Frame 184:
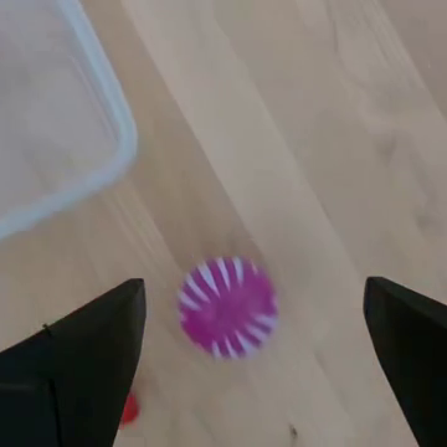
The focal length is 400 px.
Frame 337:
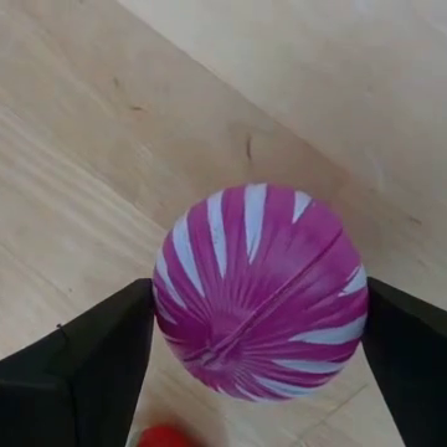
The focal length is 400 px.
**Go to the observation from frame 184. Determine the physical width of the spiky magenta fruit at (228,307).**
Measured across, the spiky magenta fruit at (228,307) comes to 5.2 centimeters.

